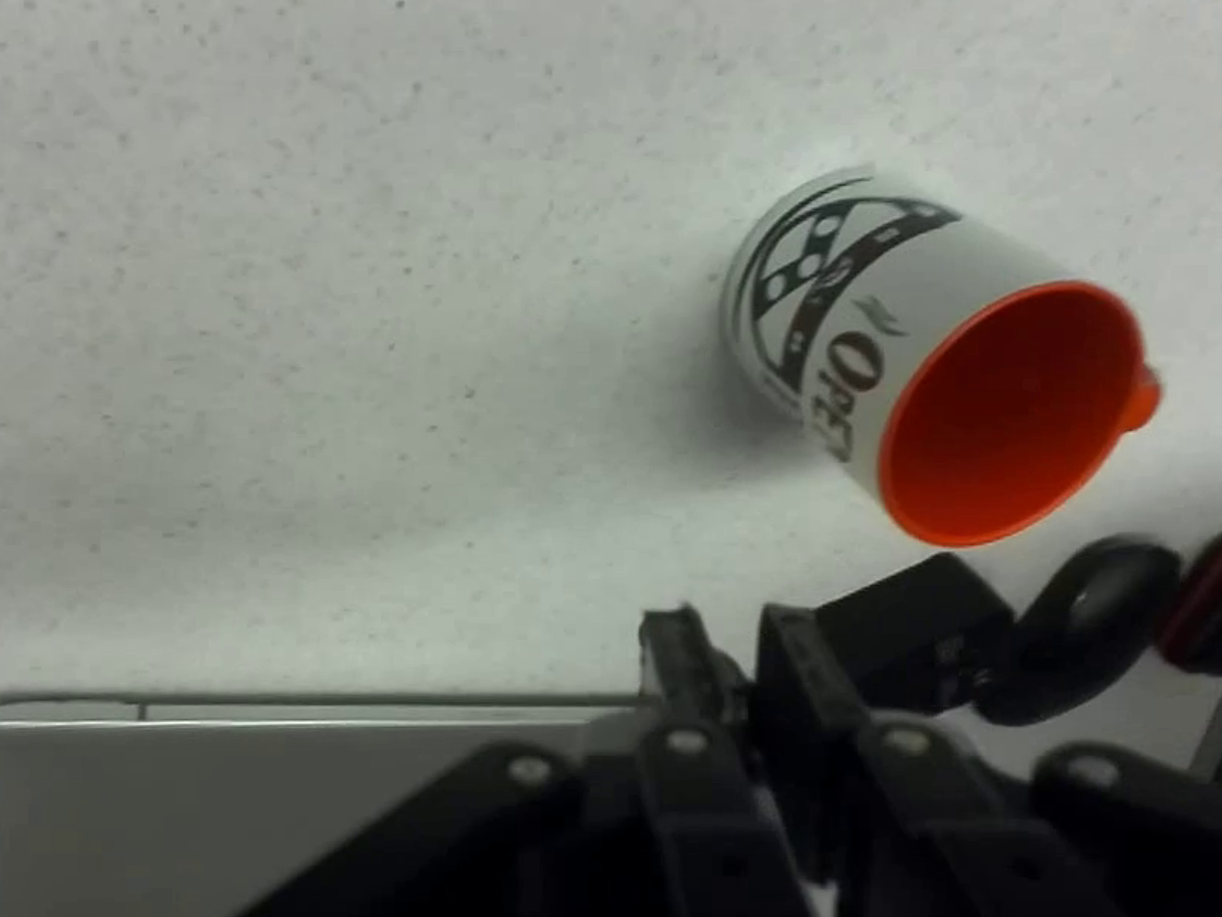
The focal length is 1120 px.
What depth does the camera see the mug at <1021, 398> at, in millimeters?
343 mm
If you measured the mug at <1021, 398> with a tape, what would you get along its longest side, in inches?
4.9 in
